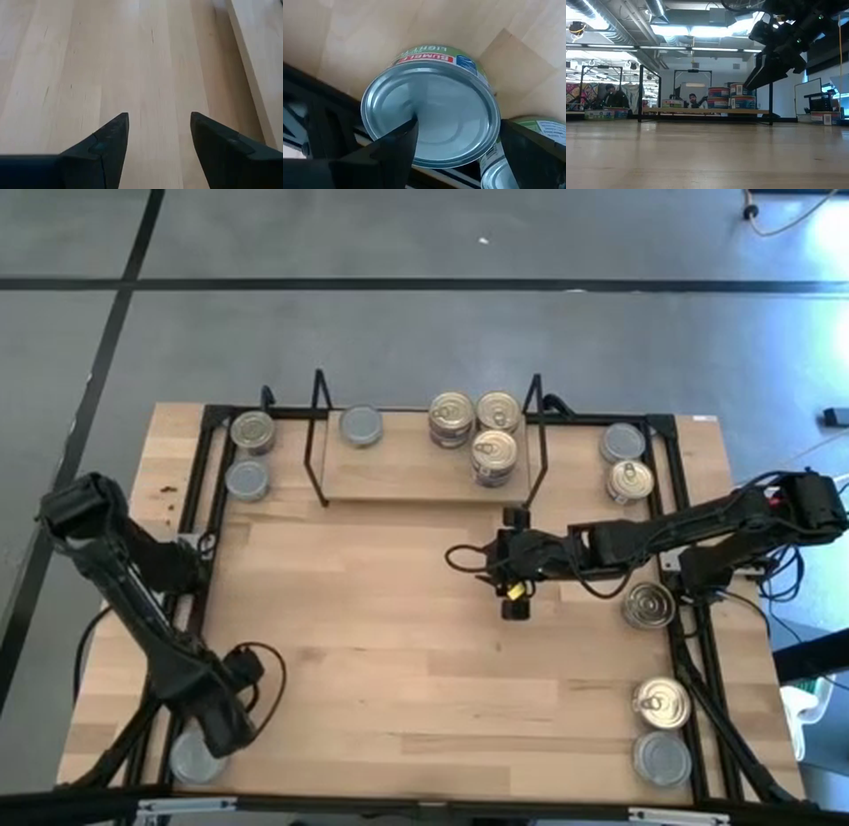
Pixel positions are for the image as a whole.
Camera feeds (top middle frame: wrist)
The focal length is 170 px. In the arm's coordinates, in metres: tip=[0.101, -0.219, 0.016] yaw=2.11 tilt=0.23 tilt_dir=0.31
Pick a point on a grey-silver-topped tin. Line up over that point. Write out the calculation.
Grey-silver-topped tin: pixel (432, 118)
Where the gripper would land: (453, 125)
Gap right in the picture ≈ -0.013 m
Gap up in the picture ≈ 0.007 m
Picture right, in the arm's axes = (cos(yaw), sin(yaw)) = (cos(2.11), sin(2.11)) = (-0.513, 0.858)
Picture up, in the arm's axes = (-sin(yaw), cos(yaw)) = (-0.858, -0.513)
Move = gap right × picture right + gap up × picture up = -0.013 × (-0.513, 0.858) + 0.007 × (-0.858, -0.513) = (0.001, -0.015) m
New position = tip + move = (0.101, -0.219) + (0.001, -0.015) = (0.102, -0.234) m
Length of the move = √(0.001² + (-0.015)²) = 0.015 m
Already lined up (within 0.02 m)? 0.015 < 0.02, so yes
